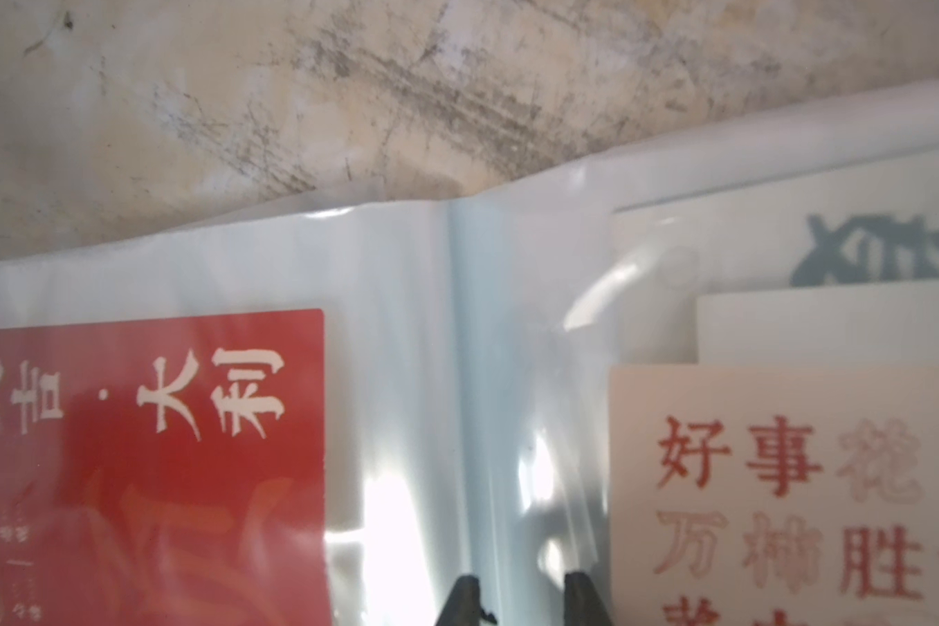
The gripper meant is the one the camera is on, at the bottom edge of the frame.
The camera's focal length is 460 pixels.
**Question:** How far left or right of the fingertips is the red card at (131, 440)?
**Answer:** Just about 10.2 centimeters left.

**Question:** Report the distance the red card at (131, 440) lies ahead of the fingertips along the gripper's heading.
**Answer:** Roughly 3.4 centimeters.

